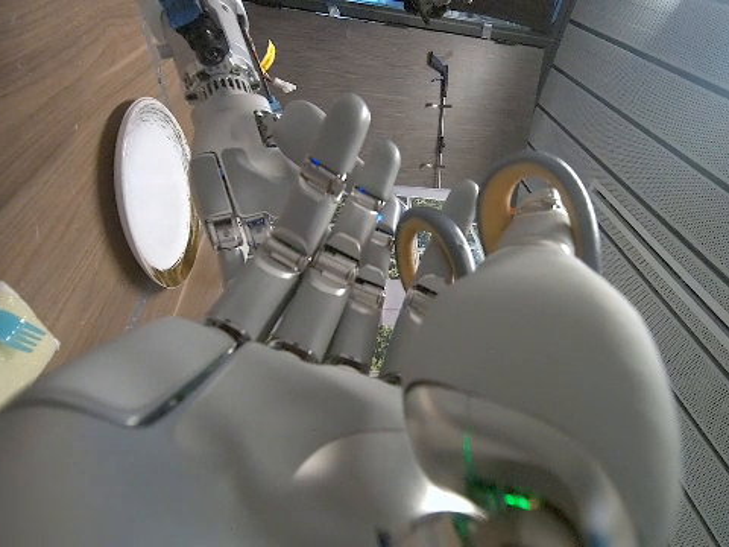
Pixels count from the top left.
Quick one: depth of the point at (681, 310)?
About 113.0 cm
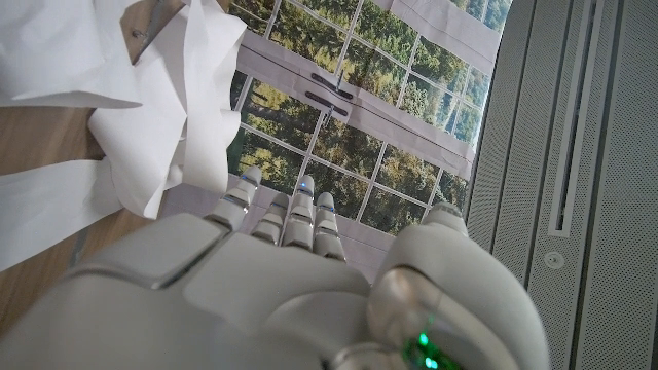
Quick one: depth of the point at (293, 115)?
About 61.1 cm
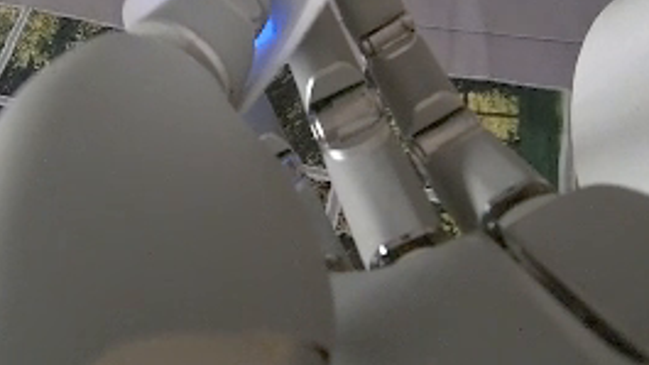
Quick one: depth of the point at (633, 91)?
About 37.7 cm
